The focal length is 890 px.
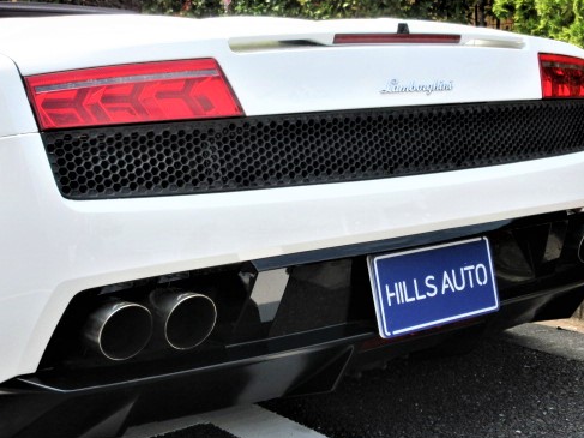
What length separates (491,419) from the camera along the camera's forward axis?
2.81m

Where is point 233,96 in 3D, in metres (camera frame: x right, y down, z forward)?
(-0.14, -0.28, 2.05)

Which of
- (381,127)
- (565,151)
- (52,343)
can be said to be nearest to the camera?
(52,343)

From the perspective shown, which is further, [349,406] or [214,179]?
[349,406]

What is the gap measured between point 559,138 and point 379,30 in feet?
2.49

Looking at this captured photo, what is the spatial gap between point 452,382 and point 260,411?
698 millimetres

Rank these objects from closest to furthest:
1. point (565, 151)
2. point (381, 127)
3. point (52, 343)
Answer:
1. point (52, 343)
2. point (381, 127)
3. point (565, 151)

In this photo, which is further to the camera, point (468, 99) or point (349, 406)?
point (349, 406)

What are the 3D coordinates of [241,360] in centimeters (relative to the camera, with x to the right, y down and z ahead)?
(-12, 33, 209)

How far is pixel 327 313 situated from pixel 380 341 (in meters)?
0.19

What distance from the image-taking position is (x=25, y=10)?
372 cm

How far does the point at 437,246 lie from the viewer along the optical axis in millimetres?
2365

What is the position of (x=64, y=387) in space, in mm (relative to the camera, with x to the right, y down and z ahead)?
(-491, 362, 1916)

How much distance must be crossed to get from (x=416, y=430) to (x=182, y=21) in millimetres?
1415

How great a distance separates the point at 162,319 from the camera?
1942 mm

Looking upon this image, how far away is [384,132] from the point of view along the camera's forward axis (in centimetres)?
231

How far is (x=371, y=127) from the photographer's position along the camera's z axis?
2.28 meters

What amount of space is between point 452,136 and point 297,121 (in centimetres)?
52

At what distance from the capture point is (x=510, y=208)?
2.50m

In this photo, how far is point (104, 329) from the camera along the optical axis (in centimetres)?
189

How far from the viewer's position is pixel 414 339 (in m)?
2.44

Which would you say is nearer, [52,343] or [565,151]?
[52,343]

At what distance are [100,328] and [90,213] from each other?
24cm
